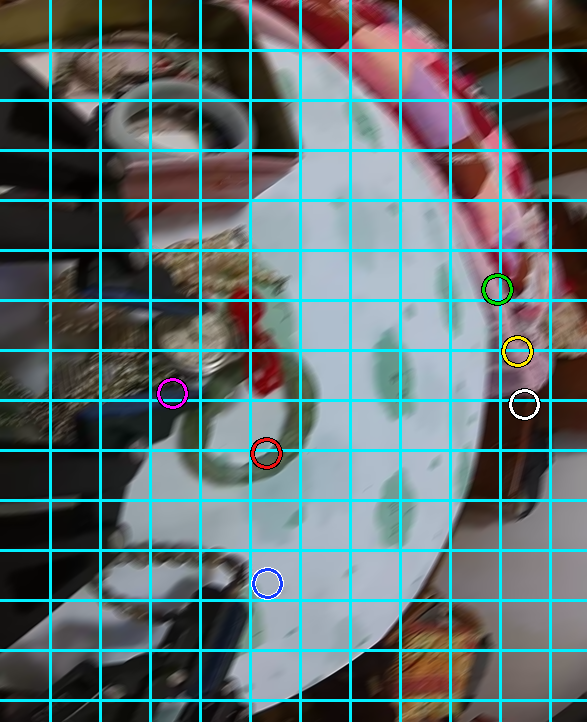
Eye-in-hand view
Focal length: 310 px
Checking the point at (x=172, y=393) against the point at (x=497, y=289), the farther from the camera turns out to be the point at (x=497, y=289).
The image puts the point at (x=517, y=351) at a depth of 1022 millimetres.
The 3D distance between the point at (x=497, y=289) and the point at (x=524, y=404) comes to 676 millimetres.
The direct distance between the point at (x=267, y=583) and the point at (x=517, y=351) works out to 1297 millimetres.
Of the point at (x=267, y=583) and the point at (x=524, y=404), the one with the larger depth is the point at (x=524, y=404).
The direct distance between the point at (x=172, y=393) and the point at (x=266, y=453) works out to 71 millimetres.
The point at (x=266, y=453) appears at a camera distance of 151 millimetres.
